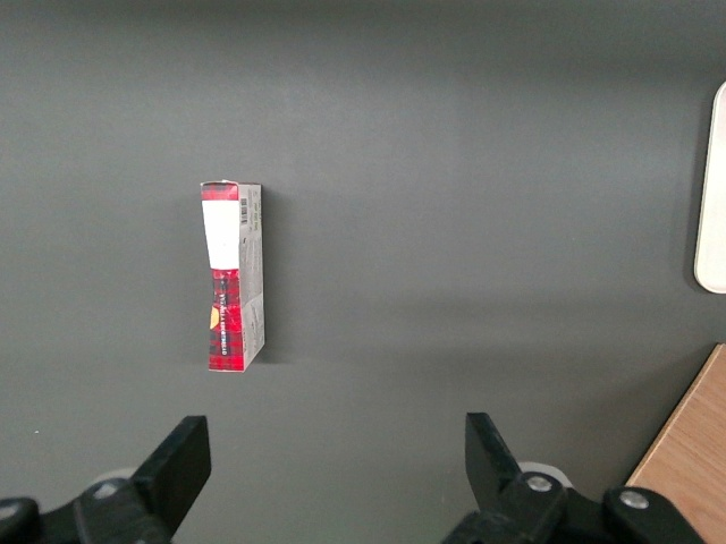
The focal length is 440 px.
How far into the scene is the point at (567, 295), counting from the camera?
0.552 metres.
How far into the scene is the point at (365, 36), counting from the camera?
0.494 metres.
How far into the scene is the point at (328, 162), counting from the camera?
0.520 metres.
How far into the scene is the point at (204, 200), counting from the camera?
0.459 metres.
